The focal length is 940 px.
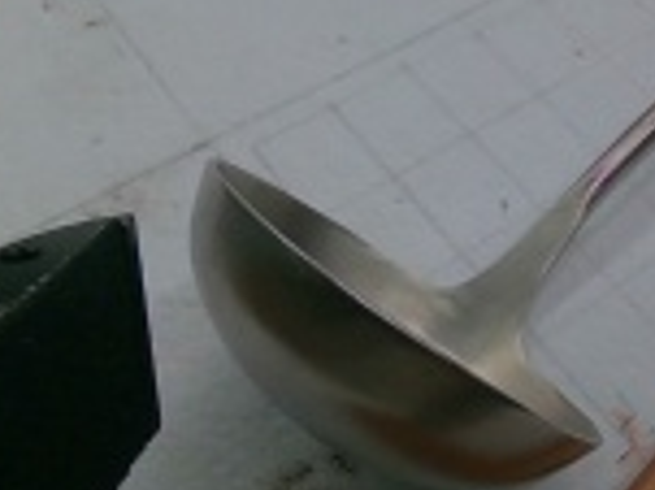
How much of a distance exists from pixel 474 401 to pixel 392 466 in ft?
0.059

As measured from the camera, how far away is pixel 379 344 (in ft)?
0.373

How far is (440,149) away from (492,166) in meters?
0.012

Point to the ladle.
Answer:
(457, 336)

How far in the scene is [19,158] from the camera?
21.0 cm

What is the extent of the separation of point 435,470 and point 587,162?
9.4 centimetres

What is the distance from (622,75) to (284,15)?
0.081 meters

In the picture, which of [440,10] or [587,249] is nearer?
[587,249]

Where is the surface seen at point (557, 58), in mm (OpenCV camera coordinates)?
(53, -43, 212)

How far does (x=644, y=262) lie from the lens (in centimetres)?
17.9

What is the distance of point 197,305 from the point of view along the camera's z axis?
0.185m

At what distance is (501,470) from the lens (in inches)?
4.90

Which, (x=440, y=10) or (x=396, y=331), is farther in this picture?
(x=440, y=10)

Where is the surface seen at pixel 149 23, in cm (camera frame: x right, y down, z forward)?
(-4.0, -5.2, 23.0)

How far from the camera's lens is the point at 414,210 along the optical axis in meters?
0.192

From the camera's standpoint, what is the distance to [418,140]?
20.3 centimetres

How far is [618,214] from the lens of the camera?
0.186m

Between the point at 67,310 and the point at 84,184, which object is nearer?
the point at 67,310
